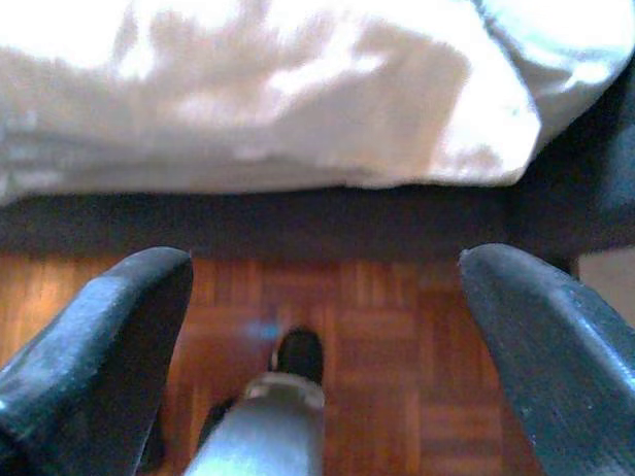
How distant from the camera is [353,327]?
0.67m

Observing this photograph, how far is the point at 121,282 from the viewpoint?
0.07m

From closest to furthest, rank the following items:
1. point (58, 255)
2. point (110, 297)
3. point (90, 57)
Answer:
point (110, 297) → point (90, 57) → point (58, 255)

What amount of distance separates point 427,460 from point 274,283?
1.210ft

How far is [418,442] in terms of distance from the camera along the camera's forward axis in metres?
0.66

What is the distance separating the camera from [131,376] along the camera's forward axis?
69 millimetres

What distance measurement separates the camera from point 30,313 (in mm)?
658

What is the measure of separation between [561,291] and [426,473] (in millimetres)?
697

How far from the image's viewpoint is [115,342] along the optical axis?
6.3cm

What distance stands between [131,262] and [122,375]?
0.075ft

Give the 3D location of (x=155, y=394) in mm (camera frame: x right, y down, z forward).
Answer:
(-32, 30, 81)

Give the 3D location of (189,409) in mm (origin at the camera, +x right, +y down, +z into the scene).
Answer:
(-201, 268, 648)

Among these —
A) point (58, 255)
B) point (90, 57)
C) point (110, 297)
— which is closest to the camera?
point (110, 297)

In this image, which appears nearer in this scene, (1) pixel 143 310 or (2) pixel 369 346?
(1) pixel 143 310

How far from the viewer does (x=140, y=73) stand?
0.18 meters

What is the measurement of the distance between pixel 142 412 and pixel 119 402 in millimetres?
11

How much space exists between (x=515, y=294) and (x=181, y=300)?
2.81 inches

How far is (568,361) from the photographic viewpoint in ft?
0.21

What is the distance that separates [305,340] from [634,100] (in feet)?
1.64

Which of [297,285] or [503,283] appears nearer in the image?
[503,283]

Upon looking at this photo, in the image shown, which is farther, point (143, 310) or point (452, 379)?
point (452, 379)

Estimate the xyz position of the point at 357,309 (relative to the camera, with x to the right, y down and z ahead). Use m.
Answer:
(0.064, 0.115, 0.667)

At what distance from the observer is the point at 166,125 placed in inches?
8.17
